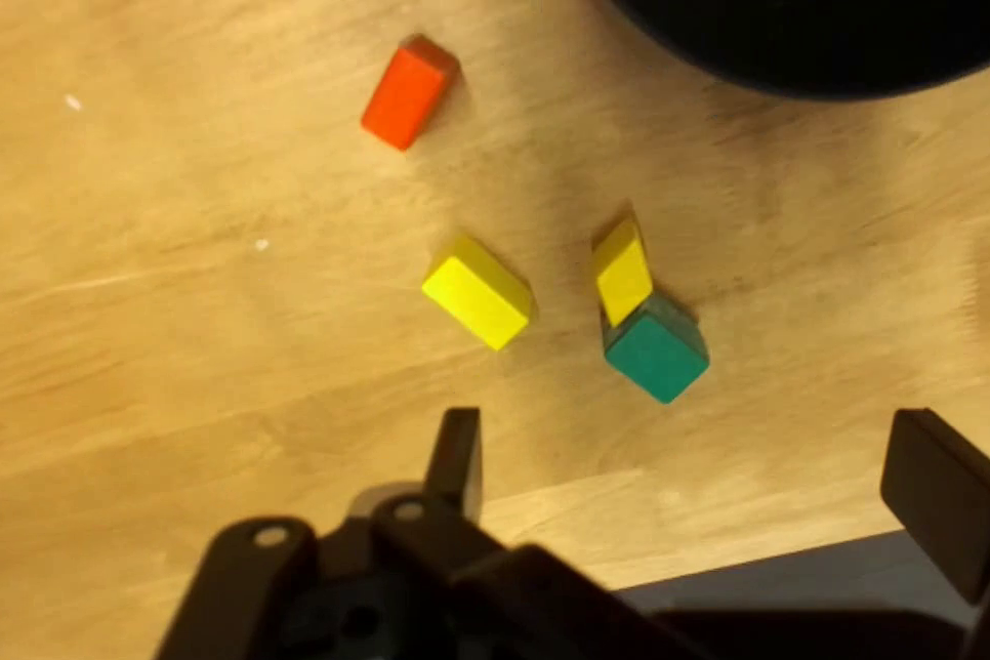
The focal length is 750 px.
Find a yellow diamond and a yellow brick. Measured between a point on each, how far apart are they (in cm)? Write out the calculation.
Yellow diamond: at (621, 271), depth ≈ 26.0 cm
Yellow brick: at (479, 292), depth ≈ 26.3 cm
Offset across the image ≈ 5.0 cm
Depth offset = 26.3 − 26.0 = 0.3 cm
Straight-line distance = √(offset across the image² + depth offset²) = √(5.0² + 0.3²) = 5.0 cm
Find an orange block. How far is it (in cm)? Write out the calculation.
Position in the image: (410, 94)
Edge pixels: (382, 76), (437, 110)
Size in pixels = √((437 − 382)² + (110 − 76)²) = 65 px
True size ≈ 1.8 cm
Distance from the camera = focal length × true size / size in pixels = 750 × 1.8 / 65 = 20.8 cm
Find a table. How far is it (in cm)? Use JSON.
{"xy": [155, 410], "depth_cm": 32.5}
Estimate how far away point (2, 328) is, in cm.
30.6
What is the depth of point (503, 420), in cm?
32.5
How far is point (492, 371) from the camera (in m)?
0.313
